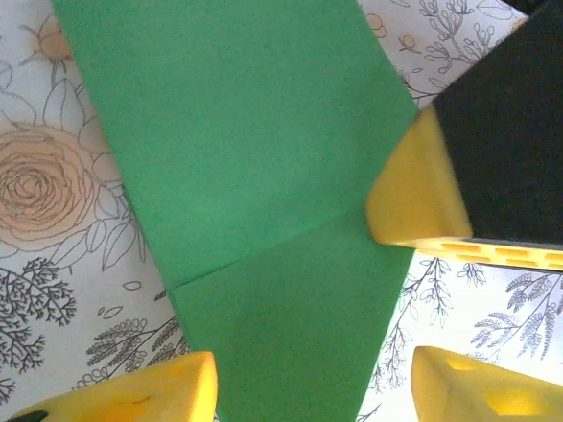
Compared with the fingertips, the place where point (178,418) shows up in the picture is lower.
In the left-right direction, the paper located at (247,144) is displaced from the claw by 2.4 cm to the left.
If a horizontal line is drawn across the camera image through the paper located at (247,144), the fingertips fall below it.
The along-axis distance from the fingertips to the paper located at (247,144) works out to 6.9 cm.
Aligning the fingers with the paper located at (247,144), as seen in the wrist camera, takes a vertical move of 4.0 cm up.
